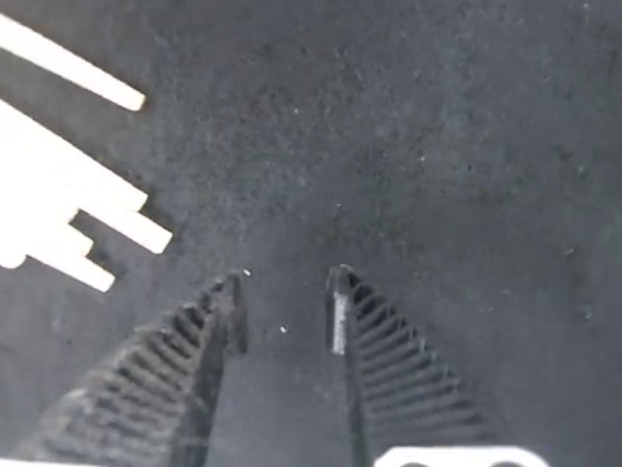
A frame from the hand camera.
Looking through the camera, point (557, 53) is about 0.15 m away.
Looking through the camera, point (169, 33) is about 0.14 m away.
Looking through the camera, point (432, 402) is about 0.09 m away.
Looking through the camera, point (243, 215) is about 0.14 m away.
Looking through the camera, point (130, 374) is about 0.10 m away.
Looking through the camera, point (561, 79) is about 0.15 m away.
